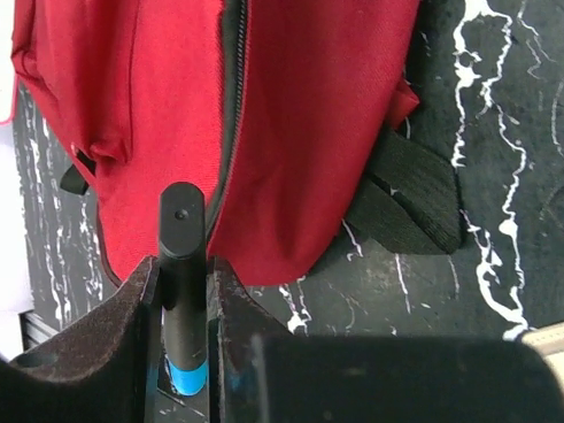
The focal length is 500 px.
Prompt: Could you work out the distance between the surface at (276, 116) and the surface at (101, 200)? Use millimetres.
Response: approximately 227 millimetres

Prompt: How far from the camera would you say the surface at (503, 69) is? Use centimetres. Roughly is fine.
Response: approximately 22 centimetres

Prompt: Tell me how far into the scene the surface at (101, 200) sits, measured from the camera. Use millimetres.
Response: approximately 384 millimetres

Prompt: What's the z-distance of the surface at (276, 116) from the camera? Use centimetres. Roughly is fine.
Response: approximately 21 centimetres

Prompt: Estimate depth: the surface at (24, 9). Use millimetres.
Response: approximately 455 millimetres

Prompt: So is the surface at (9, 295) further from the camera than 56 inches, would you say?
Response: no

